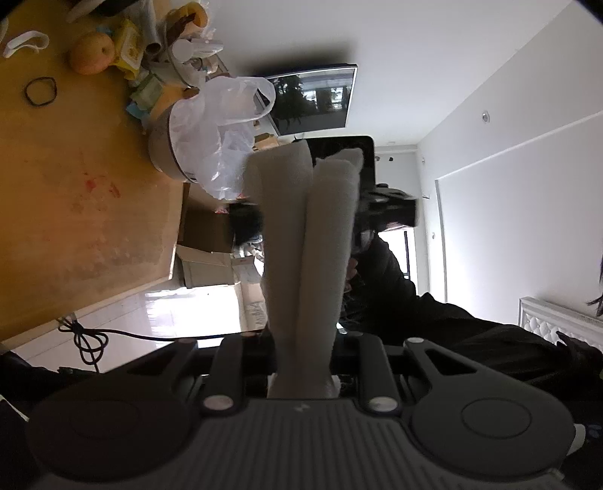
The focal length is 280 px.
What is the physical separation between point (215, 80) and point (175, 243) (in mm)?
366

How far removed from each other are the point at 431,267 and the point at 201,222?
284.8 cm

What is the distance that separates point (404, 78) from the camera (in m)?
1.38

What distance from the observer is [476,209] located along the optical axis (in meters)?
1.84

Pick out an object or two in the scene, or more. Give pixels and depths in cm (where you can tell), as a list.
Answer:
- orange-brown wooden table [75, 212]: 30.6 cm
- white plastic bag [214, 138]: 45.3 cm
- yellow apple [91, 55]

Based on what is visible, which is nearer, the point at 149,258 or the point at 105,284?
the point at 105,284

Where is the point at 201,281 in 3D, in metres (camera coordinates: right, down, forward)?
(-0.673, 0.211, 1.845)

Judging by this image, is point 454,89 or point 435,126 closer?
point 454,89

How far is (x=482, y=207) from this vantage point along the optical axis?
1739 mm

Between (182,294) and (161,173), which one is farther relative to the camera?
(182,294)

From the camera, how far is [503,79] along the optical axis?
3.485 feet

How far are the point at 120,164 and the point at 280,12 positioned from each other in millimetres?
899

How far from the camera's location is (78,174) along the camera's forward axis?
310 mm

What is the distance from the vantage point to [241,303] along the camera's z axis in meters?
3.14

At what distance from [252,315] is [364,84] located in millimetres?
2604

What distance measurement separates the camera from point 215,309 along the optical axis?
8.089 ft

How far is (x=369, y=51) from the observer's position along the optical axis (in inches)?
43.55

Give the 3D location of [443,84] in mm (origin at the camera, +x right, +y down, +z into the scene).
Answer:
(927, -1079, 1402)
